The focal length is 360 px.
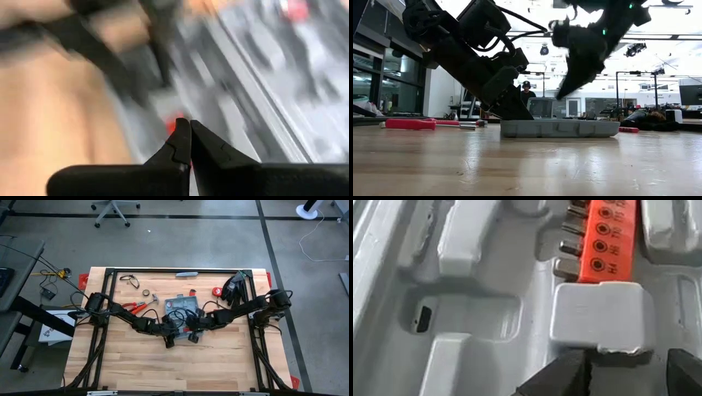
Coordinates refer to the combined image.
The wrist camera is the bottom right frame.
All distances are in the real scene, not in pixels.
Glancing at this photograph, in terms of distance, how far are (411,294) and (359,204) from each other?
0.124 ft

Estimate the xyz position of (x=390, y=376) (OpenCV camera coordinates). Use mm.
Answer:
(-43, 25, 123)

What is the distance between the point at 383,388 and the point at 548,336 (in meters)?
0.055

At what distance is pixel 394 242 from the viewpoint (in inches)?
5.27

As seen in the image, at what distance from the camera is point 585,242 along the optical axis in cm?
12.6

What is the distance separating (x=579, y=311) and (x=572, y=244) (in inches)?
1.10

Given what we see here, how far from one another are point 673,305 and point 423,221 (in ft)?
0.319

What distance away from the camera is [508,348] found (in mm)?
123

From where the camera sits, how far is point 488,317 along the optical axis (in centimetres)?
13.0

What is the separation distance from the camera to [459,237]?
0.133 metres

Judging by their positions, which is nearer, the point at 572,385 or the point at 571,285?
the point at 572,385

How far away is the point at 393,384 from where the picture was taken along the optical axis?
0.122 meters

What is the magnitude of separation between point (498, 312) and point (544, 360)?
0.025 meters

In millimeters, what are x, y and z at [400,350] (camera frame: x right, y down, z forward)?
(-41, 17, 127)

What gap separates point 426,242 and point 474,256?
0.072ft

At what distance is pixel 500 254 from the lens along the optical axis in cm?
13.9

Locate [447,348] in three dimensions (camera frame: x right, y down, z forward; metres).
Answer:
(-0.025, 0.016, 0.121)

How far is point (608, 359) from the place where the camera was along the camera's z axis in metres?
0.110

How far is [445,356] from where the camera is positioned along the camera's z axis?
0.120 m

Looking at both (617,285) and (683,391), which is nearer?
(683,391)
